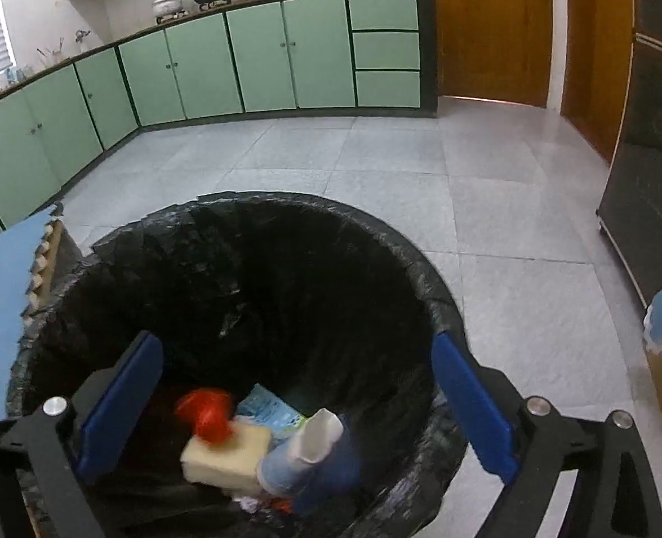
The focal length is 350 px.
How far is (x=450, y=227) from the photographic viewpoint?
1.081 m

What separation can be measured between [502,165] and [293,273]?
54.38 inches

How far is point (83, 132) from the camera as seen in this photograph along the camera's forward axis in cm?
165.0

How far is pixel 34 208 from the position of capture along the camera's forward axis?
1.397m

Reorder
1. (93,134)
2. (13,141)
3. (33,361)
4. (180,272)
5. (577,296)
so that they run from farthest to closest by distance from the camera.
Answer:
(93,134) > (13,141) > (577,296) > (180,272) > (33,361)

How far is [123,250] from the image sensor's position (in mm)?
282

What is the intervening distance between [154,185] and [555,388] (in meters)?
1.762

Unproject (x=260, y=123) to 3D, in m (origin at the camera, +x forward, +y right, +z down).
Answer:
(1.947, -0.420, -0.884)

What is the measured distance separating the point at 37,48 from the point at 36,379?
2.736m

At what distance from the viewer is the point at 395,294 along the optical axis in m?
0.248

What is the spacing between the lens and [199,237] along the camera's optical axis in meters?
0.315

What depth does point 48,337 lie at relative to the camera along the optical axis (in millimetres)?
211

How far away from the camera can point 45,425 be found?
52 mm

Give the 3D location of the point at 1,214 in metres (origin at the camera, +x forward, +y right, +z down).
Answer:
(1.181, -1.726, -0.248)

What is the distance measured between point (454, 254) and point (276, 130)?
129.2 cm

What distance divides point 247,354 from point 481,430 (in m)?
0.345

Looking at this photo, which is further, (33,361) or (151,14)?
(151,14)

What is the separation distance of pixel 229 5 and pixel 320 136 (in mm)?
977

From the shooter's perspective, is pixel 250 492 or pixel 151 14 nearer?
pixel 250 492

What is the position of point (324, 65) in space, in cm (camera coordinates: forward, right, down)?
(167.5, -1.4, -112.0)

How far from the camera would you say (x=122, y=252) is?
0.926ft

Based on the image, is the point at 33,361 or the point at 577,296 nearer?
the point at 33,361

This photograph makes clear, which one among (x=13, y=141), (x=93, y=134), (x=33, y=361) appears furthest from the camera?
(x=93, y=134)
